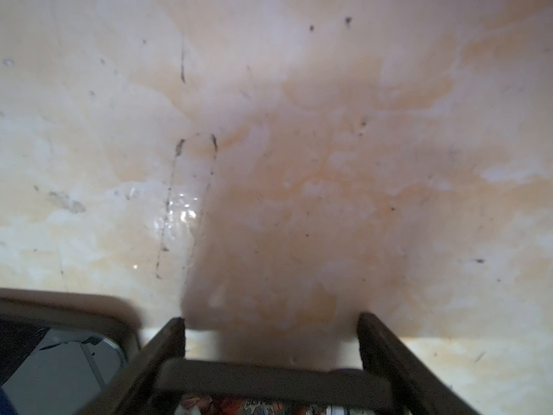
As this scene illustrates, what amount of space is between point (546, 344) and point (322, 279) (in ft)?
0.327

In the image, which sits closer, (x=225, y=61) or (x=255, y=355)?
(x=225, y=61)

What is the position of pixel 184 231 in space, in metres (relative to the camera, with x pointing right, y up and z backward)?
(-0.033, -0.008, -0.083)

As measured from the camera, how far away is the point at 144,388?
0.067 meters

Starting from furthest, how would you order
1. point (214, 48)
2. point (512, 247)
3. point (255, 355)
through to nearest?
point (255, 355) > point (512, 247) > point (214, 48)

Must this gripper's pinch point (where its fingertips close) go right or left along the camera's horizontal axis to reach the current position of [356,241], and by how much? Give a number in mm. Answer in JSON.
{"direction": "right", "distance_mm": 31}

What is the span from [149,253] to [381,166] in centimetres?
8.6

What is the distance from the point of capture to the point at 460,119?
0.216 feet

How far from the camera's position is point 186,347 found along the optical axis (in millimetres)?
107

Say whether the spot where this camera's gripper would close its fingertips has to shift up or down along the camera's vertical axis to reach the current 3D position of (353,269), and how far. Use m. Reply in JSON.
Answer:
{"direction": "up", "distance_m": 0.027}

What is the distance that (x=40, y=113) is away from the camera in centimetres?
6.8

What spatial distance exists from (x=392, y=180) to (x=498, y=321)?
0.076m

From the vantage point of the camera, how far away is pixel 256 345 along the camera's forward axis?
105 millimetres

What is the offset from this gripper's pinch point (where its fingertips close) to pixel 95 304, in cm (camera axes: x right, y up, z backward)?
(-7.5, 1.0, -0.3)

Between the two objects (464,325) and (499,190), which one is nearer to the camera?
(499,190)

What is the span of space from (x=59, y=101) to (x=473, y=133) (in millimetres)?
121

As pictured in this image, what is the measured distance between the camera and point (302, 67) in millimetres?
62

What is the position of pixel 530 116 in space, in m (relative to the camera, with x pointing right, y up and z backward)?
(0.070, 0.024, -0.065)

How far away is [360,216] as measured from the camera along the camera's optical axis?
0.258 ft

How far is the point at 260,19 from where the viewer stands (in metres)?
0.058

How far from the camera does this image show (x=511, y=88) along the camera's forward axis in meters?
0.062

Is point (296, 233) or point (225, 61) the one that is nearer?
point (225, 61)

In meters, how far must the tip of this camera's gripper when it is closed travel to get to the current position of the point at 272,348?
0.015

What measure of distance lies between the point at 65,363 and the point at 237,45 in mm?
141

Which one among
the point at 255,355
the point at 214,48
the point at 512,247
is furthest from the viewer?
the point at 255,355

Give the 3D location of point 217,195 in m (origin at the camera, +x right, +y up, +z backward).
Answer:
(-0.019, 0.004, -0.077)

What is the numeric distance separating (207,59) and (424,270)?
0.097 metres
